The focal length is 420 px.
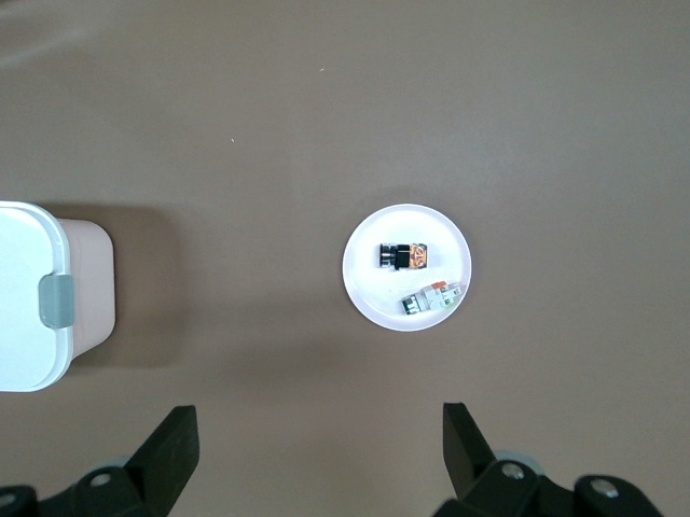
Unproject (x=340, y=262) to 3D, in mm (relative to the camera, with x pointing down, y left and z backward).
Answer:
(3, 11, -627)

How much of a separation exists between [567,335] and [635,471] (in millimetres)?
233

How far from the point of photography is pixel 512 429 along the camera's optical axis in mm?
628

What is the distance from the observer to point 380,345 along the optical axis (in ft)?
2.076

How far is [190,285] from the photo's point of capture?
648 mm

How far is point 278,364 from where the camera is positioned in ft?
2.127

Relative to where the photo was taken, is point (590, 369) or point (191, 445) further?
point (590, 369)

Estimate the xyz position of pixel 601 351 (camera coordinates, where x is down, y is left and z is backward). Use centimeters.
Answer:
(13.5, -37.3, -60.8)

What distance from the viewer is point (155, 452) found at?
11.7 centimetres

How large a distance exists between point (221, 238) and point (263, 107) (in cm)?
20.7

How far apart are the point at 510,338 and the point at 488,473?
21.85 inches

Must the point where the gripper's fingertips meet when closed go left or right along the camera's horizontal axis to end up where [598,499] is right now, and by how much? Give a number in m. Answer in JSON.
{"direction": "right", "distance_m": 0.066}

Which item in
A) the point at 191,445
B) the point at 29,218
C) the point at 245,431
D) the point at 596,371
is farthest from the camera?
the point at 245,431

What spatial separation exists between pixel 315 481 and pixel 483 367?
0.322m

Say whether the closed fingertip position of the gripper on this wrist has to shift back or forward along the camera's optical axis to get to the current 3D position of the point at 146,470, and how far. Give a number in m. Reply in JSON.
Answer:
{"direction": "back", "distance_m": 0.050}

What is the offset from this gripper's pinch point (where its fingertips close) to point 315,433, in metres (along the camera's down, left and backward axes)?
(0.213, 0.040, -0.490)

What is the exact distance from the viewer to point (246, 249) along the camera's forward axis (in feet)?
2.087

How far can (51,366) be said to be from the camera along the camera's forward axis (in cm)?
50.8

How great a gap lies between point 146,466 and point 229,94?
23.67 inches

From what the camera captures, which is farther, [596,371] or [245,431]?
[245,431]

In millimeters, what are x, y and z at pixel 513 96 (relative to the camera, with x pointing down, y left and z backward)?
(-232, -236, -587)

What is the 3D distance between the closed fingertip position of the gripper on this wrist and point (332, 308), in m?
0.470

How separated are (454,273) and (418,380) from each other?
17.3 centimetres

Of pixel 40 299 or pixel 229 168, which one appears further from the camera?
pixel 229 168

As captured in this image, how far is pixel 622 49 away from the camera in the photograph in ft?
1.873

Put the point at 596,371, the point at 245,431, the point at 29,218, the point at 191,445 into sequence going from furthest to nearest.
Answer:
1. the point at 245,431
2. the point at 596,371
3. the point at 29,218
4. the point at 191,445

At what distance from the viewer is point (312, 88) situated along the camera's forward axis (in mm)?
608
